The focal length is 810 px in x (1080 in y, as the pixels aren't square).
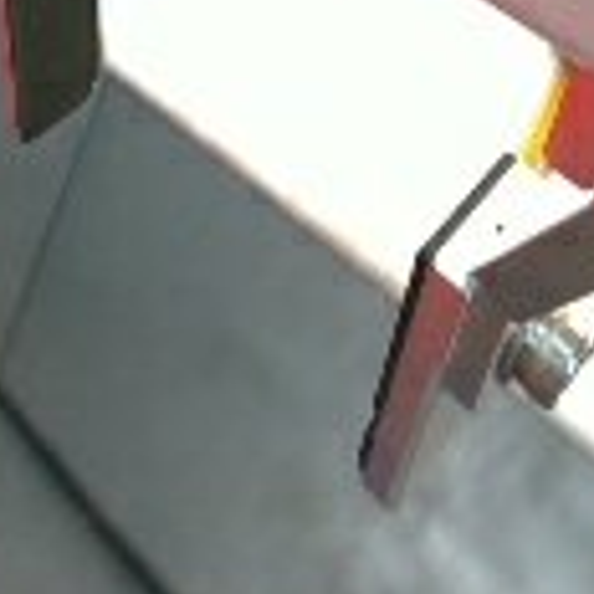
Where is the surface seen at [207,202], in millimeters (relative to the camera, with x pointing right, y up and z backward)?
(-62, 48, -554)

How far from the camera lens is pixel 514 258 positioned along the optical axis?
10.3cm

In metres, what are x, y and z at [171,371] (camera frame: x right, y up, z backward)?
(-0.077, -0.034, -0.488)

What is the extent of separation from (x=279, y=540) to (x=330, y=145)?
0.864 feet

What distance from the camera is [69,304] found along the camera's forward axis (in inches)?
20.37

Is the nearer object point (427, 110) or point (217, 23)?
point (427, 110)

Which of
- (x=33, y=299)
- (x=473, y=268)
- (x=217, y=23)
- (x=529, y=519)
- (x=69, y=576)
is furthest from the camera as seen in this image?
(x=217, y=23)

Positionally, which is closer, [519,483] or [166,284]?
[519,483]

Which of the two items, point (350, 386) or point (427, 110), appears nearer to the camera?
point (350, 386)

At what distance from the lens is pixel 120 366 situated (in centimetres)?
49.2

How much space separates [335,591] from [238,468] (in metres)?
0.08

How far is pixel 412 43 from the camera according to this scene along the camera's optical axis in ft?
1.95

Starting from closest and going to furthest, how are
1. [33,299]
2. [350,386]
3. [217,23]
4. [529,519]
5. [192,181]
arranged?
[529,519] → [350,386] → [33,299] → [192,181] → [217,23]

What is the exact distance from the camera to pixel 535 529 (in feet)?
1.42

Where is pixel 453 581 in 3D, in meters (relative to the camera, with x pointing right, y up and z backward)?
(0.079, -0.109, -0.420)

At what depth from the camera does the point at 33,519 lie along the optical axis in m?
0.42

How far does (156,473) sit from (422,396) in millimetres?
357

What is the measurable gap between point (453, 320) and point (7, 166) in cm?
47.5

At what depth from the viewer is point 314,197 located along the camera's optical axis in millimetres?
625

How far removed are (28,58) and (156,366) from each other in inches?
13.84

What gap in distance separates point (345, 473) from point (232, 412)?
0.234 ft

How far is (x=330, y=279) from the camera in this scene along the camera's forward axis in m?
0.52

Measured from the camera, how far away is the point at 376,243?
601mm
